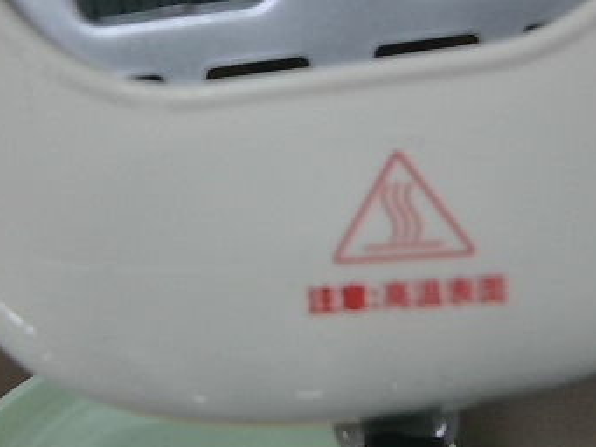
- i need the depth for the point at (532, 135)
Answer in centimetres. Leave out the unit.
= 9.9
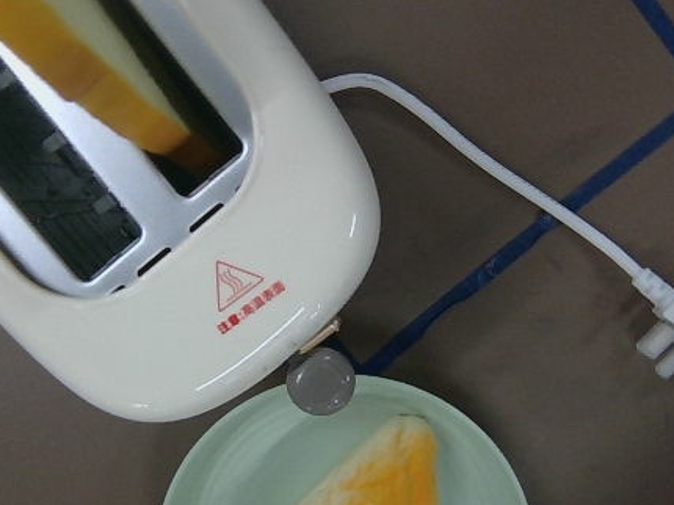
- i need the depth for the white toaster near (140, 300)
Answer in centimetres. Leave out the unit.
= 22.7
